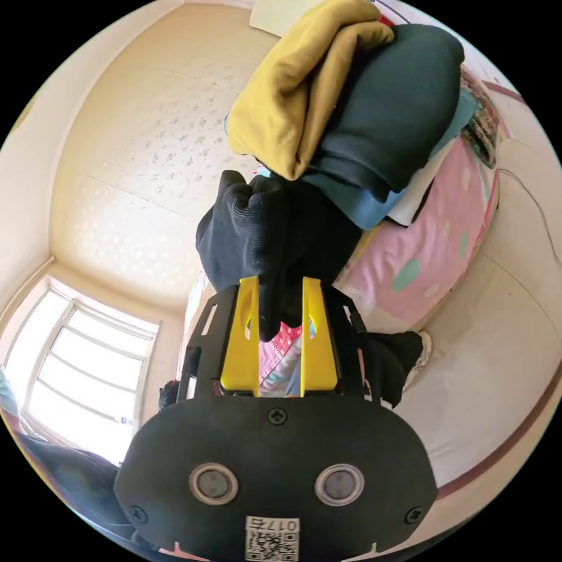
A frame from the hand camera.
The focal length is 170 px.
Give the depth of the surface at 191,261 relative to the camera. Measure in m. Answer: 1.910 m.
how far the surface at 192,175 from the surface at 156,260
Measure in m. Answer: 1.080 m.
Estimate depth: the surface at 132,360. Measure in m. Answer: 1.442 m.
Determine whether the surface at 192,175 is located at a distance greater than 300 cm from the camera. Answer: No.
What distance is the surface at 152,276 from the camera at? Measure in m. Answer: 1.848 m.
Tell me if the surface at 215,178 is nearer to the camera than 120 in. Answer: Yes.
